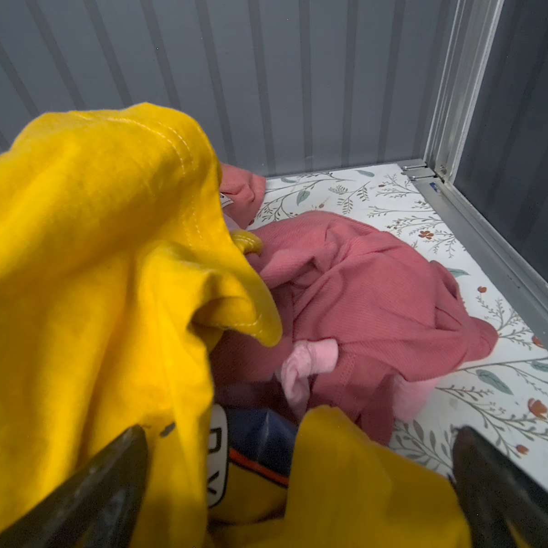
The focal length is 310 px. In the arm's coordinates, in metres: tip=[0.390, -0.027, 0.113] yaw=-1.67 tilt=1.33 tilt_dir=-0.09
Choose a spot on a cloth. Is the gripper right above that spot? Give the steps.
Cloth: pixel (357, 290)
Spot straight below the gripper: (306, 529)
Error right in the picture ≈ 0.035 m
Error up in the picture ≈ 0.096 m
Picture right, in the arm's axes = (cos(yaw), sin(yaw)) = (cos(-1.67), sin(-1.67)) = (-0.099, -0.995)
Picture up, in the arm's axes = (-sin(yaw), cos(yaw)) = (0.995, -0.099)
Move = error right · picture right + error up · picture up = 0.035 · (-0.099, -0.995) + 0.096 · (0.995, -0.099) = (0.092, -0.044) m
New position = tip + move = (0.390, -0.027) + (0.092, -0.044) = (0.482, -0.071) m
Distance to move = √(0.092² + (-0.044)²) = 0.102 m
Lined up (within 0.02 m)? 0.102 ≥ 0.02, so no
